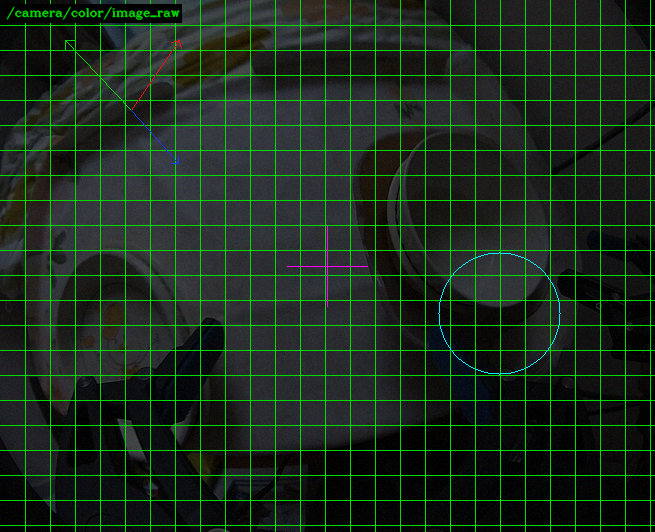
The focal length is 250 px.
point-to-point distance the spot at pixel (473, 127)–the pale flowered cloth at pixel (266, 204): 24.3 cm
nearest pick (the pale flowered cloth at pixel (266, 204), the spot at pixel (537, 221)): the spot at pixel (537, 221)
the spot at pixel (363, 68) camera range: 24.2 cm
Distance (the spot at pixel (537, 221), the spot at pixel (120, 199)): 38.6 cm
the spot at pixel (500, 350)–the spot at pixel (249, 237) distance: 24.7 cm
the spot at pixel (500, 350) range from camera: 18.1 cm
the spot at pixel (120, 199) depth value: 20.3 cm
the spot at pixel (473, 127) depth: 22.9 cm
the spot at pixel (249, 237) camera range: 20.0 cm
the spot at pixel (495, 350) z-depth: 18.1 cm
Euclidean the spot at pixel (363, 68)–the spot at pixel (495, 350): 33.6 cm
